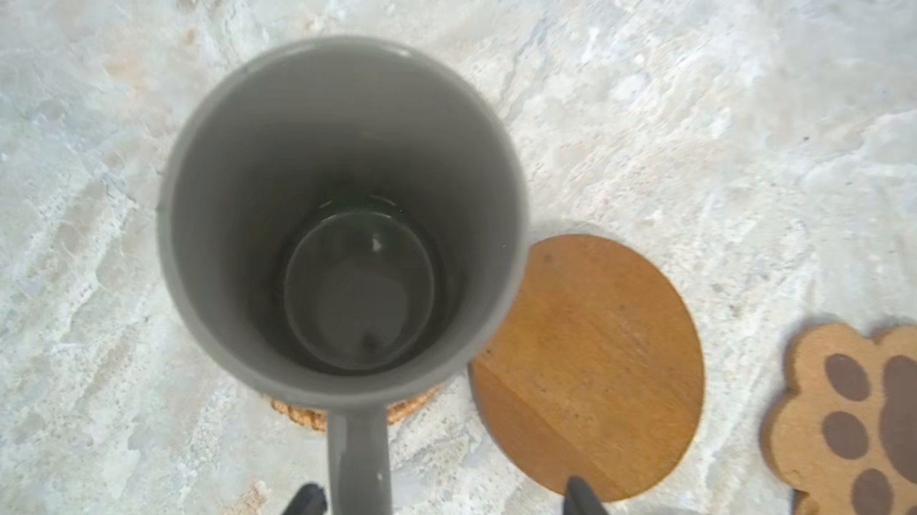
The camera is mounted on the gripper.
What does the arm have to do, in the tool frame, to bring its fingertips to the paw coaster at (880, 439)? right: 20.9 centimetres, down: 9.5 centimetres, forward: 9.7 centimetres
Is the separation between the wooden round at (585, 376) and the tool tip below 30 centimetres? yep
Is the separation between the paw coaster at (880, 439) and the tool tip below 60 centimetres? yep
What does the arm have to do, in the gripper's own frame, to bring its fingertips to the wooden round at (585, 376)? right: 6.6 centimetres, down: 6.1 centimetres, forward: 10.0 centimetres
